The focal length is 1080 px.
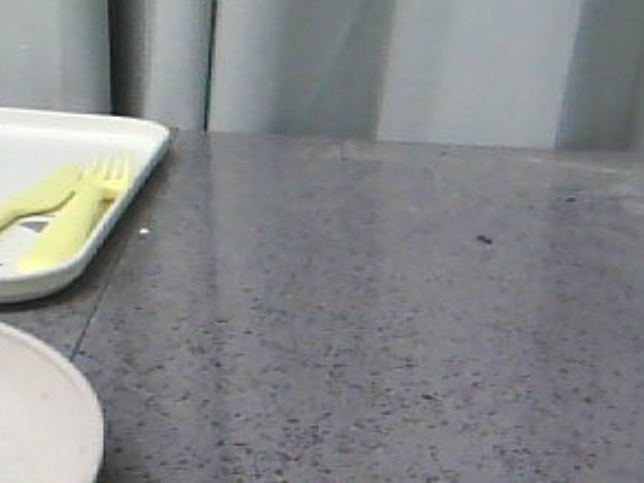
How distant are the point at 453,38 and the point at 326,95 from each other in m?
0.091

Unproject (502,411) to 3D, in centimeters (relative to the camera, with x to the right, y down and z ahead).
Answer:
(6.0, 5.7, 35.9)

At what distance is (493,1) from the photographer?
0.696 meters

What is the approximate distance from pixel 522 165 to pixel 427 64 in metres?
0.100

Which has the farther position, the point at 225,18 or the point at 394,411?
the point at 225,18

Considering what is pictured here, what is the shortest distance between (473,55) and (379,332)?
342mm

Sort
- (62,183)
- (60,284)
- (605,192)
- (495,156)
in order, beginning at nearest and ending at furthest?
(60,284) → (62,183) → (605,192) → (495,156)

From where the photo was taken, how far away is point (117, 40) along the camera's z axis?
70.7 cm

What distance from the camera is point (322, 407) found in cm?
35.5

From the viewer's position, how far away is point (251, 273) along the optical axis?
466 millimetres

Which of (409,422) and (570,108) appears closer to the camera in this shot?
(409,422)

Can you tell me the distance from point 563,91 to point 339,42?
0.149 metres

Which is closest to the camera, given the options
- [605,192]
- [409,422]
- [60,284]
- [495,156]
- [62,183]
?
[409,422]

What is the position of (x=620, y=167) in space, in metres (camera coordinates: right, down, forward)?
(0.186, -0.045, 0.677)

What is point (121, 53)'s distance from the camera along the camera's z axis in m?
0.710

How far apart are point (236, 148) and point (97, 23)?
0.122 m

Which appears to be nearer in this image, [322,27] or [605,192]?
[605,192]

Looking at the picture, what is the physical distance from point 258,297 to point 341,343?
5.2 cm

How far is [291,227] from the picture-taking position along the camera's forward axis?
52.7cm

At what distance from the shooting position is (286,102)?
0.717m

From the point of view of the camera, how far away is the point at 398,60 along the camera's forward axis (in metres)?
0.717

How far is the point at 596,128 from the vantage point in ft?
2.400

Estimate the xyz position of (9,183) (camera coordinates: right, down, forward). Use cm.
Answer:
(-15.8, -2.9, 55.3)
